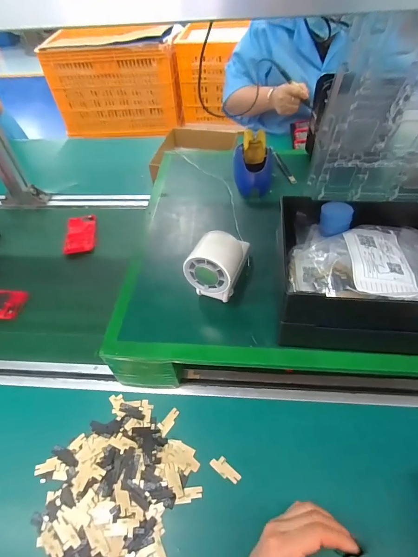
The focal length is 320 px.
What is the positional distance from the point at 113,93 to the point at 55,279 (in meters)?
1.355

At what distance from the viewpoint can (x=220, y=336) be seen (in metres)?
0.428

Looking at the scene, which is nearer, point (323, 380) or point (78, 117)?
point (323, 380)

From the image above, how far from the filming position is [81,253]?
674 millimetres

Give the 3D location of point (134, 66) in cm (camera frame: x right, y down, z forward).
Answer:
(-34.7, -99.6, 151.7)

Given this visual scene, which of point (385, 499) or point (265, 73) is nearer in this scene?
point (385, 499)

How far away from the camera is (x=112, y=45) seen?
1.458 m

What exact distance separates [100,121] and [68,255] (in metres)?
1.325

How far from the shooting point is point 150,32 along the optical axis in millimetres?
1382

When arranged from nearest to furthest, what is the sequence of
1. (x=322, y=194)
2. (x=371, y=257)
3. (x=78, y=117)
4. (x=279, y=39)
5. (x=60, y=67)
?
(x=371, y=257), (x=322, y=194), (x=279, y=39), (x=60, y=67), (x=78, y=117)

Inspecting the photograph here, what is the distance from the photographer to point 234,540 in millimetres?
374

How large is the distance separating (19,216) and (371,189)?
2.550ft

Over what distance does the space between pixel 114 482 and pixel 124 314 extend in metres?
0.211

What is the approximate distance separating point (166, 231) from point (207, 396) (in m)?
0.276

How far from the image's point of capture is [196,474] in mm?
413

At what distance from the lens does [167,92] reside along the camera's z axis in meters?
1.573

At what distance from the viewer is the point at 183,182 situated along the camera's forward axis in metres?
0.638

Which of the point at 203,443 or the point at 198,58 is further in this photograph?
the point at 198,58

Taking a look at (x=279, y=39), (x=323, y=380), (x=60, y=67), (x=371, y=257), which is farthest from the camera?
(x=60, y=67)

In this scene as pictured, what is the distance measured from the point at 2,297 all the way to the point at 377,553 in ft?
2.271

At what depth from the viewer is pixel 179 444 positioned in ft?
1.423

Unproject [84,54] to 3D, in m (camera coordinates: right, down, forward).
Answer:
(-0.566, -1.017, 1.469)

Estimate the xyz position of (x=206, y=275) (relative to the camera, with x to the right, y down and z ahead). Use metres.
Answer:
(-0.003, -0.004, 0.398)
